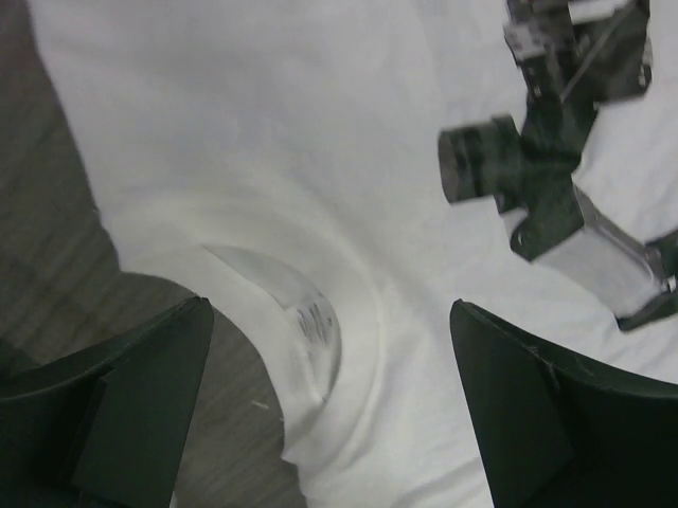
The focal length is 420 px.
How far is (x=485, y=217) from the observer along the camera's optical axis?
0.718ft

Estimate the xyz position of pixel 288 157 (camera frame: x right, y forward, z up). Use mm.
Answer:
(-25, 204, 49)

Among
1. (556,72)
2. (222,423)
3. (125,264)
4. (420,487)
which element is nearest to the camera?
(556,72)

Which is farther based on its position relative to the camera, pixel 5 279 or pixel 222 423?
pixel 222 423

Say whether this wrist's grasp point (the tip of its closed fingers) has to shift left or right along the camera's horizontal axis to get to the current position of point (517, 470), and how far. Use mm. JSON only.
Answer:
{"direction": "right", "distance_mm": 44}

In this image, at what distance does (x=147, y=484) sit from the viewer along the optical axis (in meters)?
0.098

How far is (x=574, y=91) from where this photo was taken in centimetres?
19.5

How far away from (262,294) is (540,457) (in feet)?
0.558

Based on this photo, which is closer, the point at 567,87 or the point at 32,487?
the point at 32,487

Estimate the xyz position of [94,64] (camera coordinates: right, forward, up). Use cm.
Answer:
(-11.0, 18.5, 8.7)

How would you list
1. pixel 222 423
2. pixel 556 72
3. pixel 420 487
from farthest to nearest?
pixel 420 487
pixel 222 423
pixel 556 72

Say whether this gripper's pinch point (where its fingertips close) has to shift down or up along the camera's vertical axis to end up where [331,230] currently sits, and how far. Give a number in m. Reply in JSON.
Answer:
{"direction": "up", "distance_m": 0.032}

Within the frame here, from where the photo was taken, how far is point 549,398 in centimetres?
8.1

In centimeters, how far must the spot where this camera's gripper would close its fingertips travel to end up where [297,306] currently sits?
8.8

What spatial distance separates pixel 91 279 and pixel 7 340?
0.066 metres

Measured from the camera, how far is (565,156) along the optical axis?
0.677 ft

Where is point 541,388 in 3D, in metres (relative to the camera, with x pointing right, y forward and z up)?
(0.041, 0.084, -0.027)

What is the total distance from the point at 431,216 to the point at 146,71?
153 mm

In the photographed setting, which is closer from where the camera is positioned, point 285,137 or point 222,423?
point 285,137

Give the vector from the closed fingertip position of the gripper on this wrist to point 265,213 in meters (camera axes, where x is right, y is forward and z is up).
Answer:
(-0.035, 0.064, 0.040)

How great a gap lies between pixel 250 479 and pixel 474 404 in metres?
0.217

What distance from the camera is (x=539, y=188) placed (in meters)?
0.211

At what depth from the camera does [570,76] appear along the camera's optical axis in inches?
7.61

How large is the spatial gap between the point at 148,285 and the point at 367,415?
0.506ft

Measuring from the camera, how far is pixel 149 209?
0.210m

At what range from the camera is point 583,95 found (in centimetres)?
19.6
